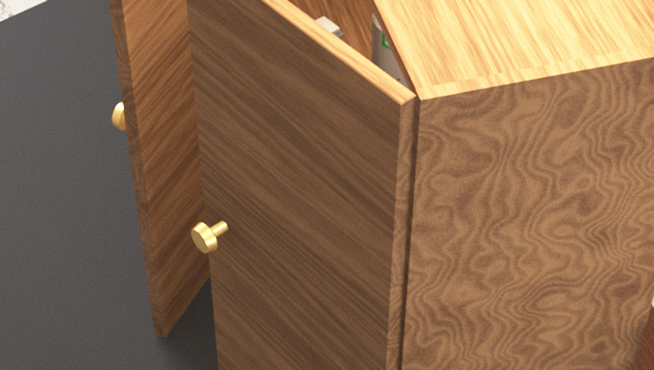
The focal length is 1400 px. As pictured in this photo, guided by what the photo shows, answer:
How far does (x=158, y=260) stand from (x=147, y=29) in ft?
0.940

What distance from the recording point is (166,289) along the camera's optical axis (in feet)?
4.851

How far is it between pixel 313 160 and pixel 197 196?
1.444 ft

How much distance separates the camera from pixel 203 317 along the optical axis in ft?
5.070

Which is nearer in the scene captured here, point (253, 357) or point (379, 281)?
point (379, 281)

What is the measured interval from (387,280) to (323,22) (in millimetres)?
435

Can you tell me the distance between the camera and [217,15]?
3.474ft

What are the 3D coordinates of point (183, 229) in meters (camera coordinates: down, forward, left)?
(0.047, 1.470, 0.150)

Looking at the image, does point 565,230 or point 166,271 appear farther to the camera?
point 166,271

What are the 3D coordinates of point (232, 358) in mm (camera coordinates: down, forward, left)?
(172, 1386, 94)

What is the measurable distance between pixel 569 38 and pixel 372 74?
14.2 centimetres

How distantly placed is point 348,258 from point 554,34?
0.802ft

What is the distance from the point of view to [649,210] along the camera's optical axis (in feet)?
3.525

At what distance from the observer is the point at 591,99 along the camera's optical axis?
0.968 meters

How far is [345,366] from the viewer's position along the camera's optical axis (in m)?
1.188

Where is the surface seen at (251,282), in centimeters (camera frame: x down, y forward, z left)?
(8.8, 125.6, 6.7)

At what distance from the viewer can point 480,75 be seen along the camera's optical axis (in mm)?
941

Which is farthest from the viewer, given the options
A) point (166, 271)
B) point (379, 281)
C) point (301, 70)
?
point (166, 271)

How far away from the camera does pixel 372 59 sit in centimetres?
129.4

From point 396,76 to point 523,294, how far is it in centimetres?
27.1

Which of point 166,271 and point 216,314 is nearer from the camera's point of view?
point 216,314

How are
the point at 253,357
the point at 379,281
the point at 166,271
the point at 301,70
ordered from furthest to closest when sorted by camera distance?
the point at 166,271
the point at 253,357
the point at 379,281
the point at 301,70

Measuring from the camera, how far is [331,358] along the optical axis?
47.35 inches
